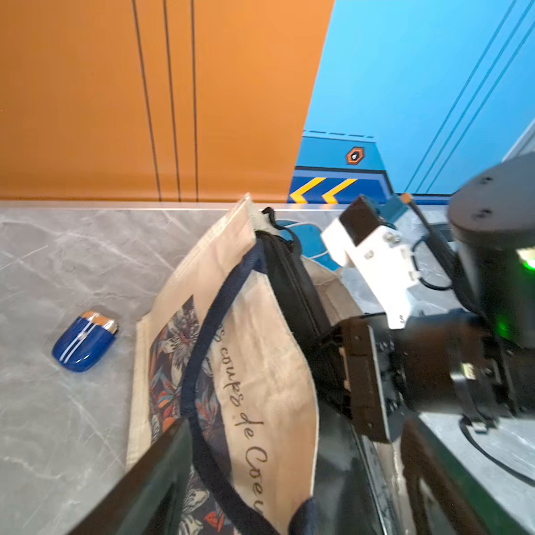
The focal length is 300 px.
Is the navy strap handle within 2 cm of the gripper's line of approach? (Y/N) Answer: N
How far forward of the tool tip is the navy strap handle, along the tool axis? Answer: 14.3 cm
